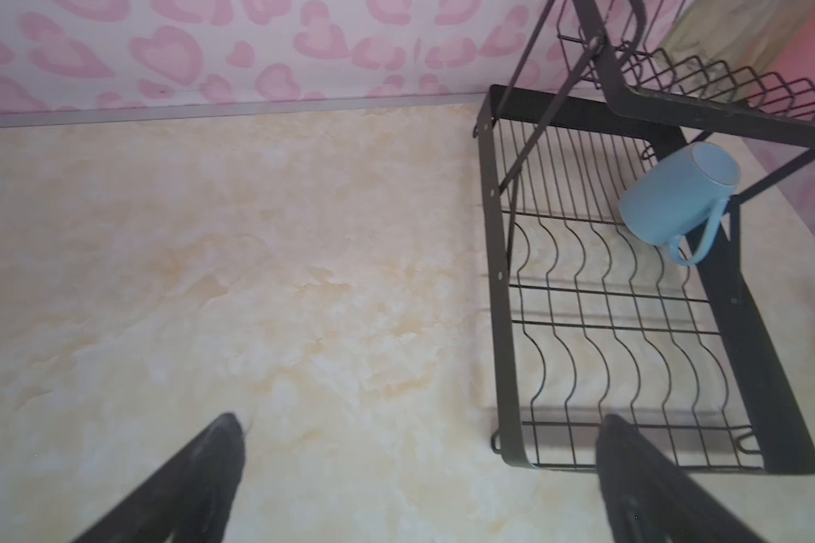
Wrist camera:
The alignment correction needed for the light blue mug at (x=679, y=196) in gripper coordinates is 11.5 inches to the right and 2.8 inches down.
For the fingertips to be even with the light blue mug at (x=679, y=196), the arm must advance 12.4 inches.
